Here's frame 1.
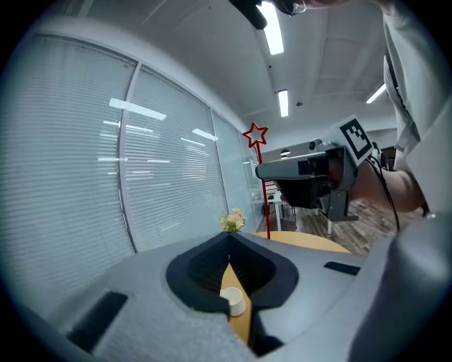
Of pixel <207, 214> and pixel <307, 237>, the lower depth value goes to pixel <307, 237>.
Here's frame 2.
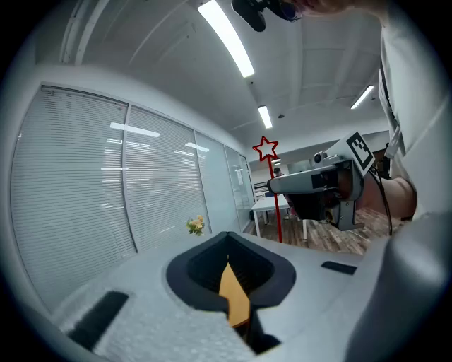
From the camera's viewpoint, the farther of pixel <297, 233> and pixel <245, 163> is pixel <245, 163>.
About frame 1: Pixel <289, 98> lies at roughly 98.6 inches from the camera.
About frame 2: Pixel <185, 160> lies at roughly 56.8 inches from the camera.
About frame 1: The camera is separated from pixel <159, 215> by 25.3 inches.
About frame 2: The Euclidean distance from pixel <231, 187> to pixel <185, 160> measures 51.7 inches.
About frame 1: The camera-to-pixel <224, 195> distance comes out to 53.7 inches.
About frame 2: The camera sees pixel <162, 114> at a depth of 44.6 inches.
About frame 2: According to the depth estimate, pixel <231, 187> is 97.5 inches from the camera.
